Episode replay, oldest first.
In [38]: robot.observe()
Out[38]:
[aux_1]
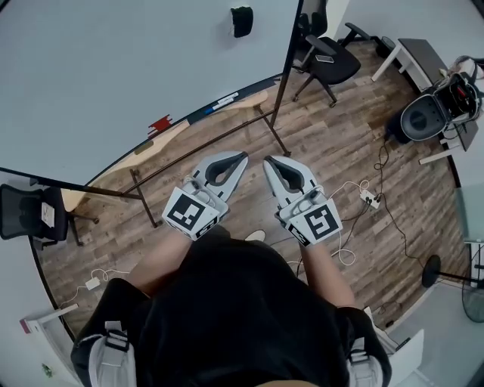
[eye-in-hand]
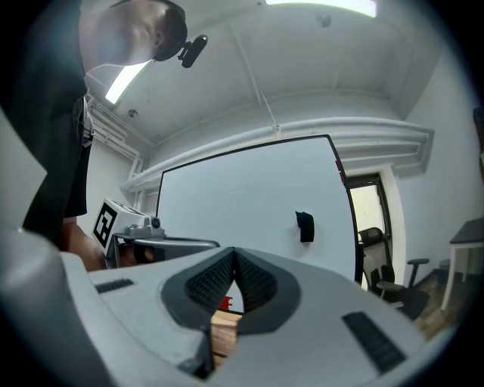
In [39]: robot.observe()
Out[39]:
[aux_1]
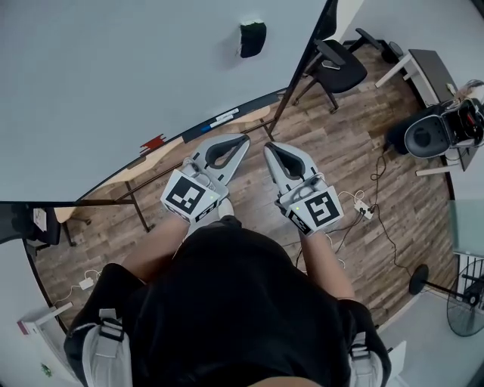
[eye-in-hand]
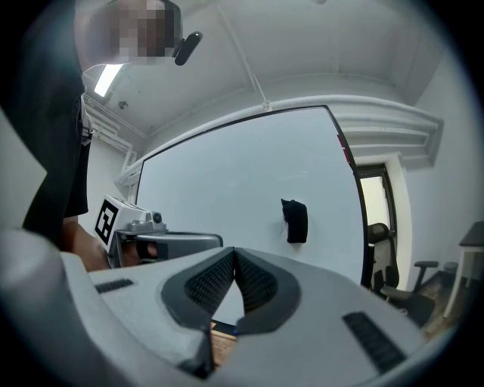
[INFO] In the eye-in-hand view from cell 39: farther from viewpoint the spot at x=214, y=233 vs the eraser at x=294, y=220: The spot at x=214, y=233.
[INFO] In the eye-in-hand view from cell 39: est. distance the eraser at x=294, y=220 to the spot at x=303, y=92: 189.5 cm.
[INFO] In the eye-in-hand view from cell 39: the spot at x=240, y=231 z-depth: 39.3 cm.
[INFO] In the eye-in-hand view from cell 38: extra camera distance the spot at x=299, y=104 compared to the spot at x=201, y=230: 85.0 cm.
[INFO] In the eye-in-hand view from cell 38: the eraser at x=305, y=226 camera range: 44.1 cm.
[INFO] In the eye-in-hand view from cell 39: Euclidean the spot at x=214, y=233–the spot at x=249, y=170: 27.8 cm.
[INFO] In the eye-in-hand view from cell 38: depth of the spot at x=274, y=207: 53.5 cm.
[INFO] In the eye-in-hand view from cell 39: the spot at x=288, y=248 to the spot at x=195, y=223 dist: 37.9 cm.
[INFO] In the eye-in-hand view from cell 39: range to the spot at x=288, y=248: 33.2 cm.
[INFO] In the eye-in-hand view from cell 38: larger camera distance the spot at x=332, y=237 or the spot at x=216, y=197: The spot at x=216, y=197.
